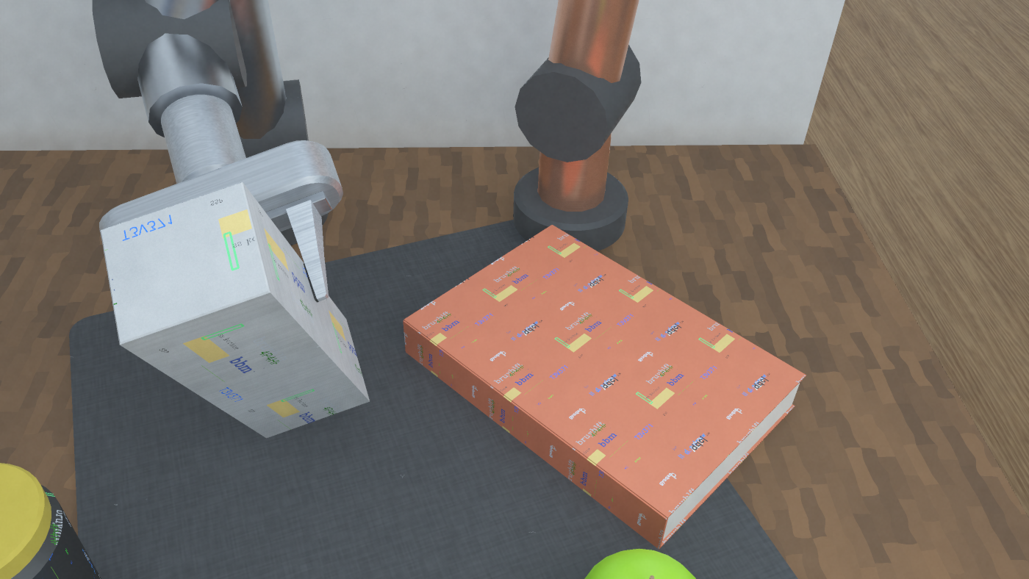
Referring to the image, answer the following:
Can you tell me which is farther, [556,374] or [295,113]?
[295,113]

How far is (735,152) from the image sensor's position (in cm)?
91.5

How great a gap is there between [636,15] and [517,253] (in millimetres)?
316

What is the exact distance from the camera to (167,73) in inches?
21.89

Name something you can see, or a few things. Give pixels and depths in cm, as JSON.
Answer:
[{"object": "box", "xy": [231, 312], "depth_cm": 41.7}]

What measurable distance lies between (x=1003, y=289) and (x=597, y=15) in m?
1.71

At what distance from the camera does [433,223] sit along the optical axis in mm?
812

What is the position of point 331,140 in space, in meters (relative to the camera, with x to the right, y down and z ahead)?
(-0.200, -0.163, 0.957)

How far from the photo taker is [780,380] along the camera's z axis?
0.62 m

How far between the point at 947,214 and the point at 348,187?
6.014 feet

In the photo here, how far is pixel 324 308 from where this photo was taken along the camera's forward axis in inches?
21.49

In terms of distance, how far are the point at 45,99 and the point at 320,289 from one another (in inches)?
22.51

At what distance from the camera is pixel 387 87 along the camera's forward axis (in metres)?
0.92

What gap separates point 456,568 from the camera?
54.6 cm

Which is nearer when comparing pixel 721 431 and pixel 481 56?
pixel 721 431

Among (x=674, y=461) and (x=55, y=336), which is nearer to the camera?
(x=674, y=461)

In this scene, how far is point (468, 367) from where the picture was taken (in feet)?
2.05

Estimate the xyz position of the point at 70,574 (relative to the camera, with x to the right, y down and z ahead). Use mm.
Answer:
(-240, 154, 471)
